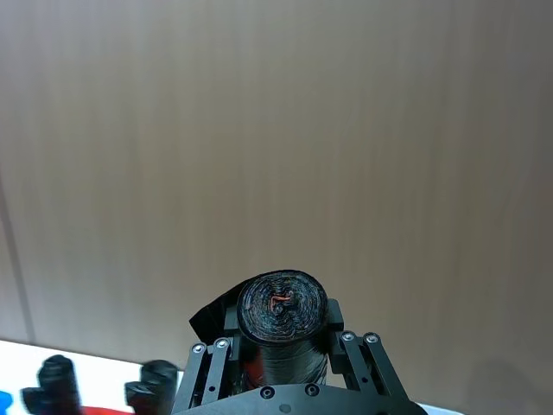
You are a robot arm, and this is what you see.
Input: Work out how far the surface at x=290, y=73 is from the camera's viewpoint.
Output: 42.8cm.
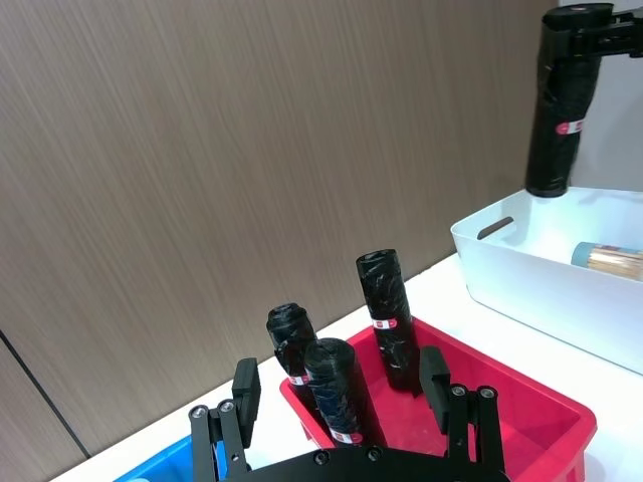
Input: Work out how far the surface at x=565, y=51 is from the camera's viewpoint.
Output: 30.6cm.
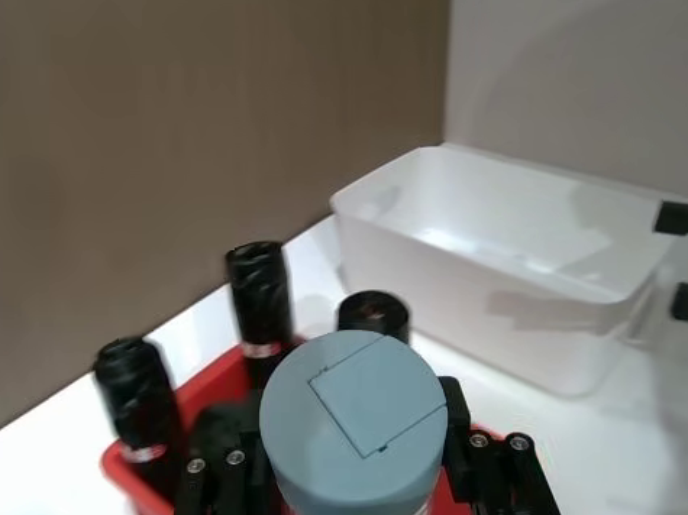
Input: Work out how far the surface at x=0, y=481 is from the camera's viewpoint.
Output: 46.7cm.
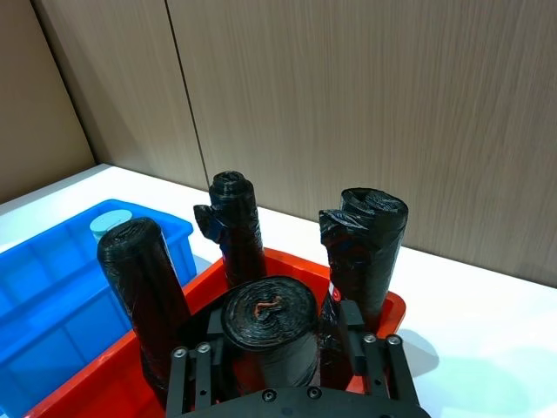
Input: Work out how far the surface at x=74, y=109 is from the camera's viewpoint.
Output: 80.4cm.
